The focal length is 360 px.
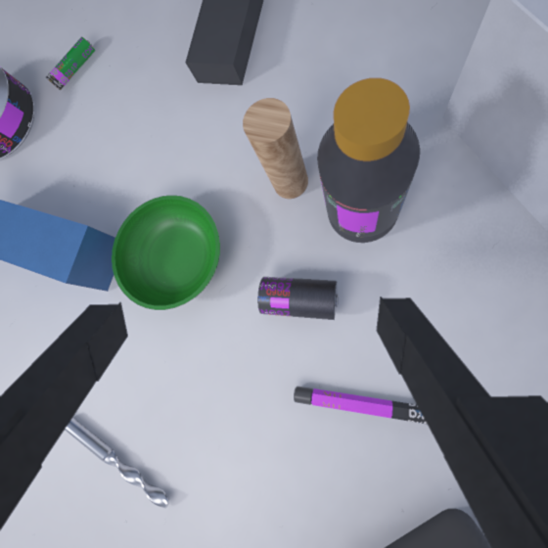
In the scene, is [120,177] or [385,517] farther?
[120,177]

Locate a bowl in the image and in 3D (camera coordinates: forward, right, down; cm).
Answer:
[165, 252], at (27.6, -8.4, -1.6)

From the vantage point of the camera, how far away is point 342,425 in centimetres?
23.2

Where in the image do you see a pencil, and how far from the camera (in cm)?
(358,404), 22.2 cm

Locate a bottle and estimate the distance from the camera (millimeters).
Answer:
(368, 159), 153 millimeters

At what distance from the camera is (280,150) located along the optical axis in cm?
19.9

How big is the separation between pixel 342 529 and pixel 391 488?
0.133 feet

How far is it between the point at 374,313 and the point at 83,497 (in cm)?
24.9

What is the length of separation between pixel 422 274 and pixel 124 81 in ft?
0.990

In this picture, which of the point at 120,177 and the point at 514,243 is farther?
the point at 120,177

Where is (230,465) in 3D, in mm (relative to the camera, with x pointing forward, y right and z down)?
(242, -30, 130)

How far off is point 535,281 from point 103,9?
43.3cm

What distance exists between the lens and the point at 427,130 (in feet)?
0.831

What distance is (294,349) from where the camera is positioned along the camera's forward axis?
0.246 m

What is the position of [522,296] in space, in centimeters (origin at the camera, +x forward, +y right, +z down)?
(22.2, 15.5, 1.4)

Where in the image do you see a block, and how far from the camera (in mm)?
(55, 247), 251 mm

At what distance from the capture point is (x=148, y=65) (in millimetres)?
317

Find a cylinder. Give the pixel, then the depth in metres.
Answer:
[276, 146], 0.194 metres

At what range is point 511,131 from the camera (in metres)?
0.201

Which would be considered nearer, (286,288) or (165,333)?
(286,288)

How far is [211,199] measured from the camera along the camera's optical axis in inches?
11.04

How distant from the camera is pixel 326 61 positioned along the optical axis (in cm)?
28.0

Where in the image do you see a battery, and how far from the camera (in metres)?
[297,297], 0.226 metres
